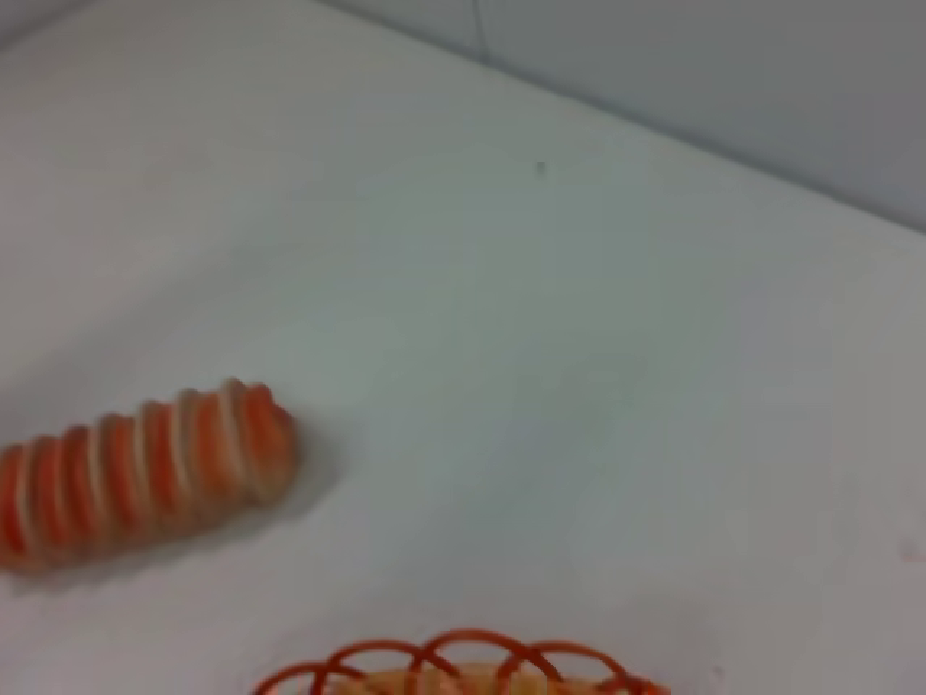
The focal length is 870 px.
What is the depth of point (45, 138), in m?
0.634
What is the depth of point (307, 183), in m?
0.540
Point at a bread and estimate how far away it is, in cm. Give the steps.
Pixel: (136, 472)
Edges: (127, 416), (160, 543)
Size in the image = sqrt((160 - 127)^2 + (543 - 416)^2) = 131 px
Actual size: about 5.7 cm
Depth = focal length * actual size / size in the image = 870 * 5.7 / 131 = 37.9 cm
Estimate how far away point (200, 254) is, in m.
0.518
